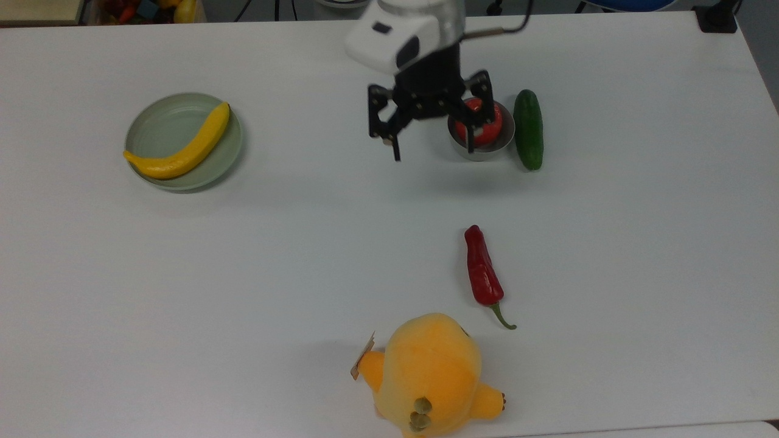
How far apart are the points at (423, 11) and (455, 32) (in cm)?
4.7
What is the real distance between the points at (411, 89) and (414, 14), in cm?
9.1
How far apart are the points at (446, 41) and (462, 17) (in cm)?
3.0
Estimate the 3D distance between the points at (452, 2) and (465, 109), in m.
0.153
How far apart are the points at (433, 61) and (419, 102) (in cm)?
6.5
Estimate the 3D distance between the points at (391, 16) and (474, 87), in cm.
14.4
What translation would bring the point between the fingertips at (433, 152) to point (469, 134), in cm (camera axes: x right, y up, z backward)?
4.1, 1.7, 3.3
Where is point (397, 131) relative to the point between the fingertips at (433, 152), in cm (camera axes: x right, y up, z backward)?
-4.7, 2.0, 4.2
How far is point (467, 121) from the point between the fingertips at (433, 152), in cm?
6.8
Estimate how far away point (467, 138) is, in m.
0.676
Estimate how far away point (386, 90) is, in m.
0.626
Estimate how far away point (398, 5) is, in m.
0.512
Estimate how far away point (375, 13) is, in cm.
53.2
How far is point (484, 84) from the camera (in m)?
0.609
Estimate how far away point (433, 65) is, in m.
0.561
